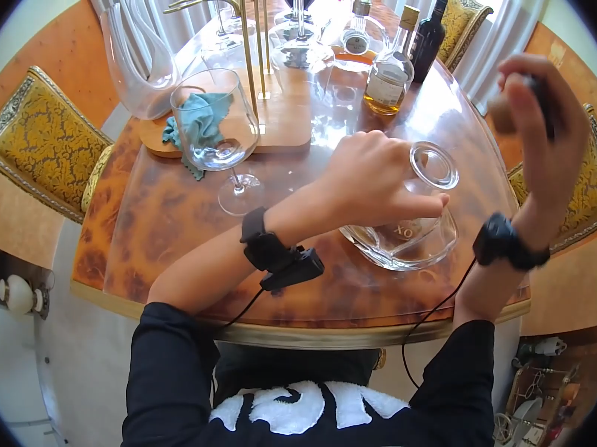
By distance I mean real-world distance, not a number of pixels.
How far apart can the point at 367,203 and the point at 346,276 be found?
0.167 meters

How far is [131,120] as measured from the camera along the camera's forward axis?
445 millimetres

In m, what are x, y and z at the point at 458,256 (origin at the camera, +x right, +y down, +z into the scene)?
(0.288, 0.059, 0.338)

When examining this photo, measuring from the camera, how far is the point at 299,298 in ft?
1.035

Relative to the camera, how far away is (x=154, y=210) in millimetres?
356

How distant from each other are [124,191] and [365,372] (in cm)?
69.0

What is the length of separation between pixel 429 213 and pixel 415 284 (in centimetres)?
18.8

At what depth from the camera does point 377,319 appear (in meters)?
0.306

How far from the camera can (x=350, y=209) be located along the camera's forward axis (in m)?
0.195

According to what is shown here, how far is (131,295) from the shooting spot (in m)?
0.298

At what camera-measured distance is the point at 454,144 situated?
44.0 centimetres

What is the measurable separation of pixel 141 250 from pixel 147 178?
5.88 inches

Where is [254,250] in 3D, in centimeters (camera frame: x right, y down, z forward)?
(-4.1, 2.5, 21.0)

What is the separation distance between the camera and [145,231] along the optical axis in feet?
1.125

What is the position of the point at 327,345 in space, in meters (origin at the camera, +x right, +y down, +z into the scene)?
(0.057, 0.234, 0.394)

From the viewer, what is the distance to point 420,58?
45.7 cm
